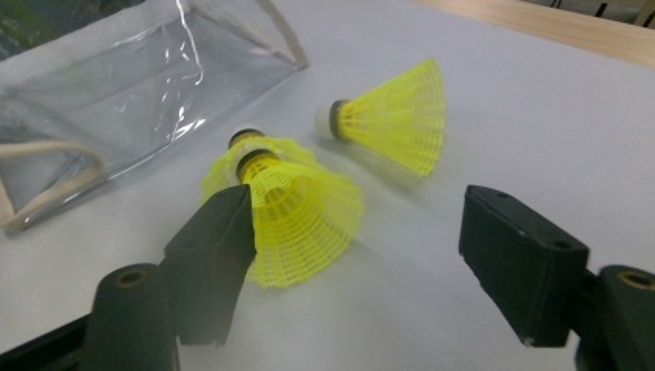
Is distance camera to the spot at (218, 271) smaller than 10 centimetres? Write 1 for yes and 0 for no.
1

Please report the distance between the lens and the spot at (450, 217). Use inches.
7.3

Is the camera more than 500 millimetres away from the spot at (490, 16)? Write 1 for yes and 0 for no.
0

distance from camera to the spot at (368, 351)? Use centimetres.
15.0

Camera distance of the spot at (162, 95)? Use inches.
11.5

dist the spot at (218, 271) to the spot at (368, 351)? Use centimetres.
10.6

